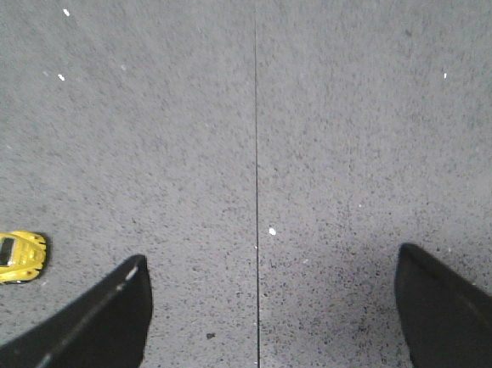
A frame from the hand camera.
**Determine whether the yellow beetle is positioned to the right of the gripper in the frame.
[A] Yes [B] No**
[B]

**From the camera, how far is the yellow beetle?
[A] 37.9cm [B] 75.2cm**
[A]

